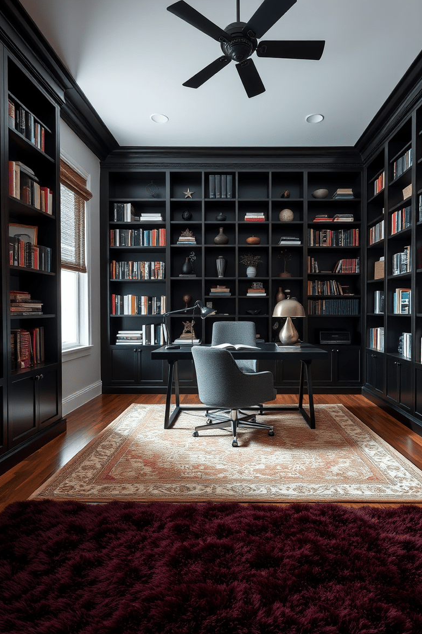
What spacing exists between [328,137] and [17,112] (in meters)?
3.45

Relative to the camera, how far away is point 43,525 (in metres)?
1.94

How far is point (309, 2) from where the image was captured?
2.92 m

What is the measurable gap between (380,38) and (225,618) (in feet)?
12.4

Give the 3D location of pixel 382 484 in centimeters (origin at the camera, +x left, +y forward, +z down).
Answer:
(-99, 239, 97)

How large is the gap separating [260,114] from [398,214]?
5.71 feet

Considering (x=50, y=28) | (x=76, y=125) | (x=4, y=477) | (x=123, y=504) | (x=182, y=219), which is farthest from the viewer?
(x=182, y=219)

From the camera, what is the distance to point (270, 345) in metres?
4.08

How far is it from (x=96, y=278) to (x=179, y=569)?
440 centimetres

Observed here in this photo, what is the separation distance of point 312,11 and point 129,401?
4.04m

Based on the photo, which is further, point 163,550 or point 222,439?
point 222,439

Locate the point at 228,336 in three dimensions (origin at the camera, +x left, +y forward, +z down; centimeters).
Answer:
(-19, 466, 22)

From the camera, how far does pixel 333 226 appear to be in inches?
224

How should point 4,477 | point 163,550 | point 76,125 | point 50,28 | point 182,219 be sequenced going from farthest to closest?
point 182,219 > point 76,125 > point 50,28 > point 4,477 > point 163,550

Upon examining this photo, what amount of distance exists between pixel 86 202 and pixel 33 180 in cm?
169

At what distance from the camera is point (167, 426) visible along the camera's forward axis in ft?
12.2

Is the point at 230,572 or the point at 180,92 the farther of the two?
the point at 180,92

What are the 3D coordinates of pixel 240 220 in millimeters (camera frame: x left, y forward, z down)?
(-383, 5701, -1232)

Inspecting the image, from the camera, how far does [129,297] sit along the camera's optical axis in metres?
5.65

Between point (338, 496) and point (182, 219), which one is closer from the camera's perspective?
point (338, 496)

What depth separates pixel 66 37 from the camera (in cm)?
336

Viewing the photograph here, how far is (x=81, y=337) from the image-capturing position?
16.8ft

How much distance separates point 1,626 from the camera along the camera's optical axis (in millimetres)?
1274
